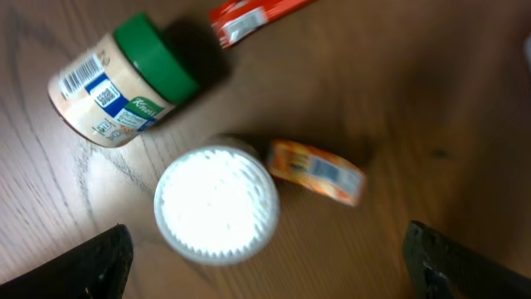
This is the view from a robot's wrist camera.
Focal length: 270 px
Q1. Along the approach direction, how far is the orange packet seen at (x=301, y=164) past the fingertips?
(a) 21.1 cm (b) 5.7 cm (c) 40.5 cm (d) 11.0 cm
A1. d

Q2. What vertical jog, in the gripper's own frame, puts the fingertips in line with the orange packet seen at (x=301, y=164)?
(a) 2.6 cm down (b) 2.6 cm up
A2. a

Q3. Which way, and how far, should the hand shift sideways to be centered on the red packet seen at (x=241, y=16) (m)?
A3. 0.019 m to the left

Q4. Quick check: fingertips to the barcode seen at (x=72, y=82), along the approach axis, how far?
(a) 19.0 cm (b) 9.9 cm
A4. b

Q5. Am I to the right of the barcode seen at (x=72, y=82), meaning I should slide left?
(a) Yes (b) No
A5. a

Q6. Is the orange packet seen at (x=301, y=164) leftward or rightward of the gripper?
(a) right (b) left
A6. a

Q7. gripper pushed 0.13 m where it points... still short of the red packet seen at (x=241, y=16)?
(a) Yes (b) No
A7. a

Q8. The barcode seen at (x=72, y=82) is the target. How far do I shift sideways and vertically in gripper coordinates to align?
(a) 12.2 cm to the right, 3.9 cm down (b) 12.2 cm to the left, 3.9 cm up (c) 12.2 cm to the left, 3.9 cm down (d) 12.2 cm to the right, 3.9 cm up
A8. b

